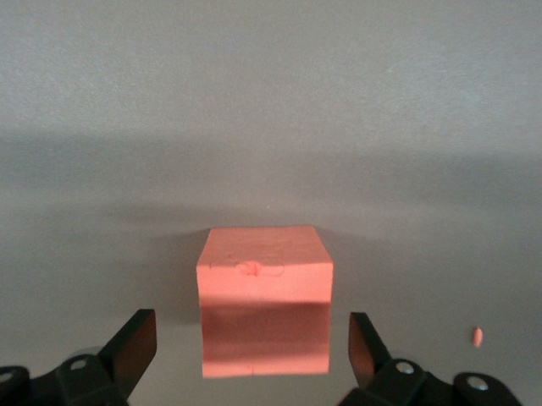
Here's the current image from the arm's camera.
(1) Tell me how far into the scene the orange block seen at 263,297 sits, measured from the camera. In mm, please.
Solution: Around 148 millimeters
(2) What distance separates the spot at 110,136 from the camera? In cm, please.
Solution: Around 18.3 centimeters
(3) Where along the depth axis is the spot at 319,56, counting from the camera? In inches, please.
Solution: Around 7.0 inches
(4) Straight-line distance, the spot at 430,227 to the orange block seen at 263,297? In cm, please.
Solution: Around 11.9 centimeters
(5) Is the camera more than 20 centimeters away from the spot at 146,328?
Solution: Nope
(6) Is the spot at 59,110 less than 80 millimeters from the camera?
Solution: Nope
